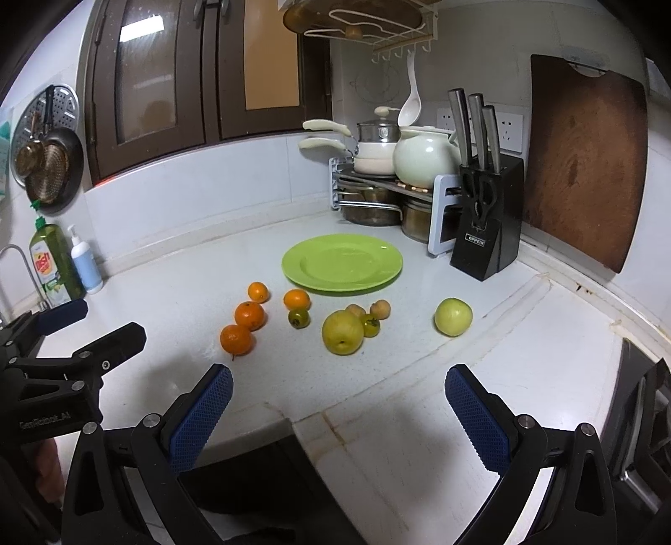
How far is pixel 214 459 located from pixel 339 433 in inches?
5.46

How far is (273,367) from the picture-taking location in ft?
0.954

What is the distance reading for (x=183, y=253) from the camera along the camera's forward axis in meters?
0.578

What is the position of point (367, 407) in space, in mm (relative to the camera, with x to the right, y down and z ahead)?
(28, 121, 243)

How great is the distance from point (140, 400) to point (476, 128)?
600mm

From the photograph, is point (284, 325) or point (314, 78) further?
point (314, 78)

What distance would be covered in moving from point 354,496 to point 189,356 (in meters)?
0.267

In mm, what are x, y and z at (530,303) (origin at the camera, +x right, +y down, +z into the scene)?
(339, 27, 368)

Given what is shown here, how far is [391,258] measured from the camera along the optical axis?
0.476 meters

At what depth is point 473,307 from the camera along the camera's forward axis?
0.370m

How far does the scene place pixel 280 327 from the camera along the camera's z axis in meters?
0.350

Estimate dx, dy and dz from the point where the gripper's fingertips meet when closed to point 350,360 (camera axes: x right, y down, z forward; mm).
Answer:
(13, 49, 168)

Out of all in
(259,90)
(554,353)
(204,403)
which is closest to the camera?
(204,403)

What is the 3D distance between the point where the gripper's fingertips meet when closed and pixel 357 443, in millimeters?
135

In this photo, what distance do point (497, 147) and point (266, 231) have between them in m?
0.572

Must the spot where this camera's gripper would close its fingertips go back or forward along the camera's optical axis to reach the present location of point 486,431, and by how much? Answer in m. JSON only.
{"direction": "back", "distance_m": 0.061}

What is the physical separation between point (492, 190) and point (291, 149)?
0.544 meters

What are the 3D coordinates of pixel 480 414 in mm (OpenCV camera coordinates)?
(50, 45, 74)

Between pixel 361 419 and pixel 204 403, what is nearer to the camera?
pixel 204 403

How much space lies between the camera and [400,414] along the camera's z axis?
23.2 cm

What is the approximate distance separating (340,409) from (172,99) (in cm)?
81.7

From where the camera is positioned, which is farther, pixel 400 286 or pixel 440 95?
pixel 440 95

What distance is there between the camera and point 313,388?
265 mm

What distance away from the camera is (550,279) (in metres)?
0.426

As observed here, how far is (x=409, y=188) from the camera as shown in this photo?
49.4cm

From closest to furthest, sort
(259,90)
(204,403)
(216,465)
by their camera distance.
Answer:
(204,403), (216,465), (259,90)

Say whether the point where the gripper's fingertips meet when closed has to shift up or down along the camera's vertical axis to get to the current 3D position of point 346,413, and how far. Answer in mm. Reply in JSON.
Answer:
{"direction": "down", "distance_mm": 89}
